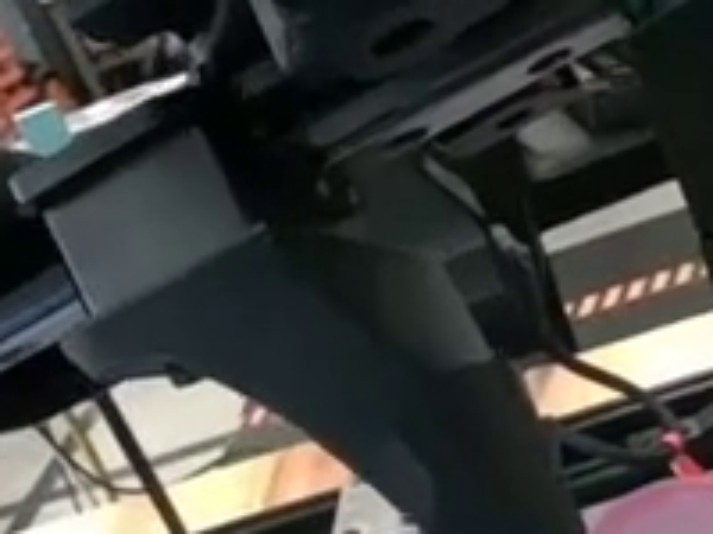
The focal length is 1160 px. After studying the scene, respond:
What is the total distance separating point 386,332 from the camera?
0.459 feet

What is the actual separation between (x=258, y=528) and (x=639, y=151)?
38.4cm

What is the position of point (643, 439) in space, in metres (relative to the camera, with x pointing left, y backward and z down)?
(-0.127, -0.498, 0.076)

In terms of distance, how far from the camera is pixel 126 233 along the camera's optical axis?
14.0cm

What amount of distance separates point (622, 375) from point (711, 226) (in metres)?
0.438

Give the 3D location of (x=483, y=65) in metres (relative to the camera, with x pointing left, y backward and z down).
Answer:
(-0.016, -0.145, -0.024)

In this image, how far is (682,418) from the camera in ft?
1.654

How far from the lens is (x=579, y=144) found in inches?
31.31

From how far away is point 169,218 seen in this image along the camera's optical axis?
0.138 meters

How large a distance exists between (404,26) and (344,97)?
1.5 centimetres

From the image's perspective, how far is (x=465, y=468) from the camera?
0.141 meters

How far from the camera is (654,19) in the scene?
123 millimetres

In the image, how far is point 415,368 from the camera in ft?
0.463

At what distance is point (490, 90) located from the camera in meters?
0.151

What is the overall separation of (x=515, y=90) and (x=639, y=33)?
3.3 centimetres

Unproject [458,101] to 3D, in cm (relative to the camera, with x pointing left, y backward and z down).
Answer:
(-1.3, -15.1, -2.1)

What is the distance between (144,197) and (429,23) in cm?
3.8

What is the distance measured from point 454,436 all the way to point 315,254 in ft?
0.089
